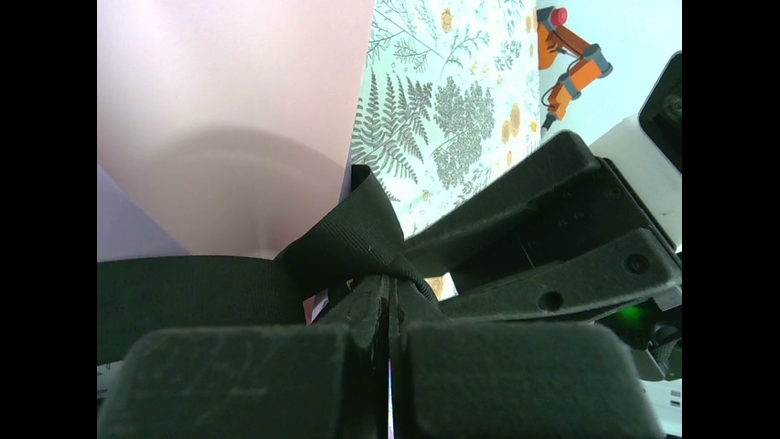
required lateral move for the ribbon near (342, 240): Left
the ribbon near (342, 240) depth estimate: 5 inches
